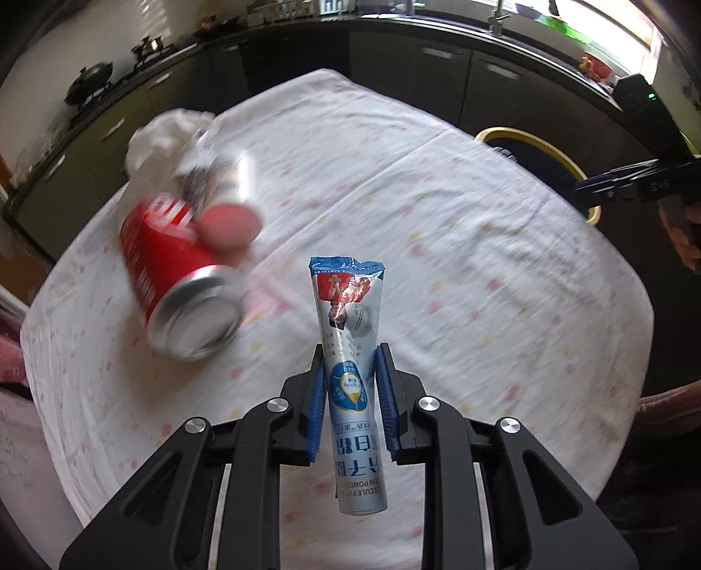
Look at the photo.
the depth at the flowered tablecloth at (438, 219)?
A) 19.5 cm
B) 11.1 cm
-> A
the depth at the surface at (550, 312)?
A) 15.4 cm
B) 25.4 cm
-> A
the depth at the white bottle at (228, 193)?
A) 15.7 cm
B) 23.1 cm
C) 10.7 cm
-> A
the depth at the red drink can at (175, 272)?
A) 5.2 cm
B) 10.8 cm
C) 2.5 cm
-> B
the depth at the long white-and-blue powder packet at (346, 298)?
A) 5.4 cm
B) 7.9 cm
C) 11.6 cm
-> C
the depth at the crumpled tissue at (162, 136)?
A) 11.0 cm
B) 18.5 cm
-> B
What's the distance from my viewpoint to the surface at (430, 100)?
A) 92.5 cm
B) 64.7 cm
-> B
